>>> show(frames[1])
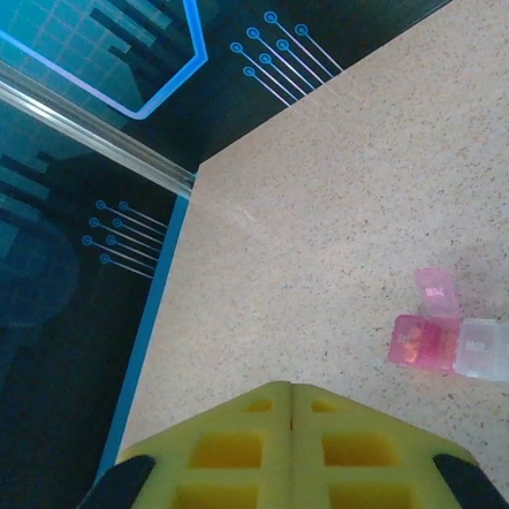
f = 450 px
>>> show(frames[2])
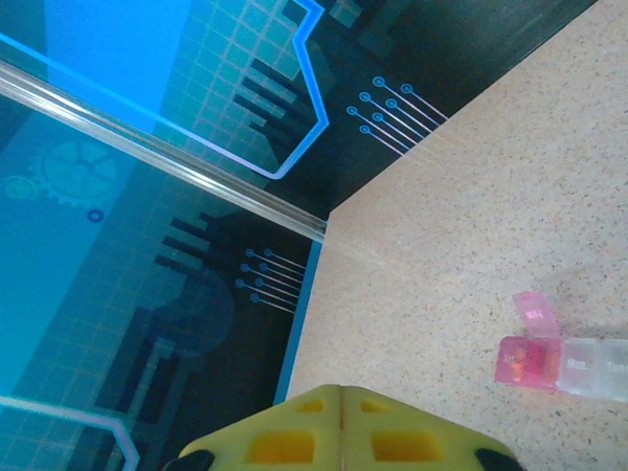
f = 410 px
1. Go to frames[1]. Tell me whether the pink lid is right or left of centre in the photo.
Right
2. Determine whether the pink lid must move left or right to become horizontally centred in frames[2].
Left
